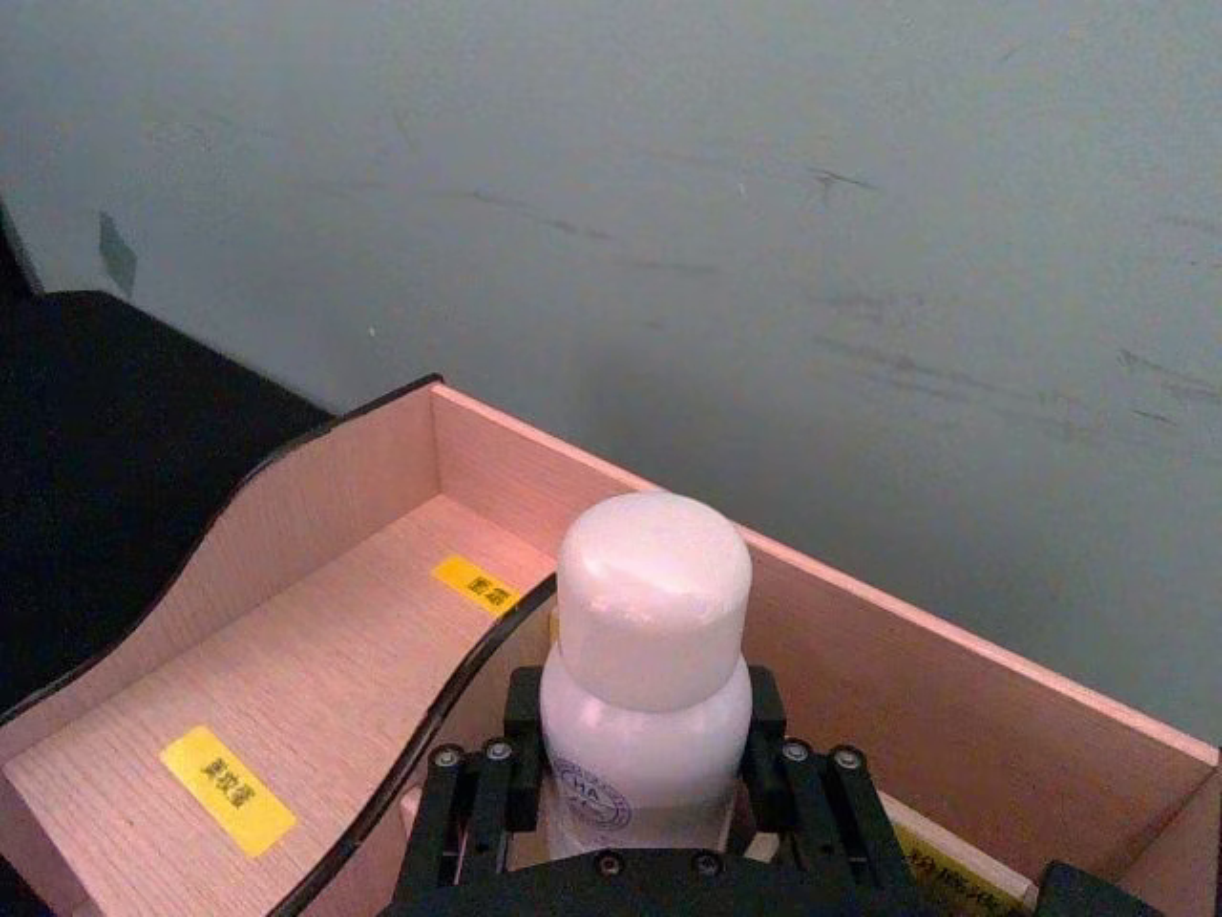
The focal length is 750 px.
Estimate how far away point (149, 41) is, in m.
0.47
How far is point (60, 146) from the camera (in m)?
0.61
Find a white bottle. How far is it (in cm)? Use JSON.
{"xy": [646, 686], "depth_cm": 12.6}
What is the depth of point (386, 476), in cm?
29.8
